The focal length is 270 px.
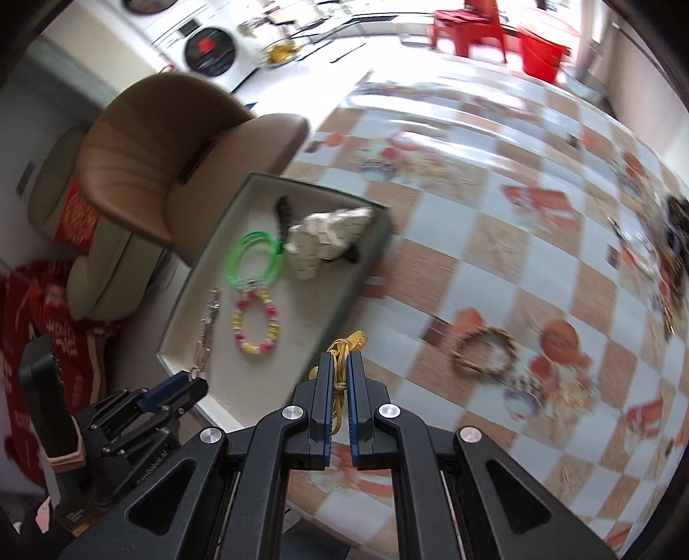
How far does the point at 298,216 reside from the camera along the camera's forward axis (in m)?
0.319

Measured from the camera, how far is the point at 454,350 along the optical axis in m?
0.228

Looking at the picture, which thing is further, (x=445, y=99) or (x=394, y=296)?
(x=445, y=99)

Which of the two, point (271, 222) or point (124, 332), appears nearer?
point (271, 222)

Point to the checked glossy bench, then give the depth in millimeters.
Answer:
(495, 241), 238 millimeters

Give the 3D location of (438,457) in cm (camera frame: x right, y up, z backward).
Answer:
(2.8, -4.5, -6.0)

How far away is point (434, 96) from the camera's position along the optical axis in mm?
306

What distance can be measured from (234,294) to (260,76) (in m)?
2.335

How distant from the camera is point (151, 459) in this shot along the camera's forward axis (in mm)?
110

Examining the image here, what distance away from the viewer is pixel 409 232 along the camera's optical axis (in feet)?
0.896

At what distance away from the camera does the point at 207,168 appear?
0.644m

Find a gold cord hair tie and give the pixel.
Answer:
(340, 358)

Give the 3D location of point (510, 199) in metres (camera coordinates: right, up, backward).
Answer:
(0.196, 0.108, -0.241)

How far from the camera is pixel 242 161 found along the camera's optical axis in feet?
1.945

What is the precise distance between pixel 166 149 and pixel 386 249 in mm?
859

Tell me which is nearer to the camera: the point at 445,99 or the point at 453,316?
the point at 453,316

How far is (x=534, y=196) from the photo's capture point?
231 mm

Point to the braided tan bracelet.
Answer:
(485, 351)

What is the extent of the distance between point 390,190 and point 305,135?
0.439 metres

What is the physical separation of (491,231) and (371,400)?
0.794 feet
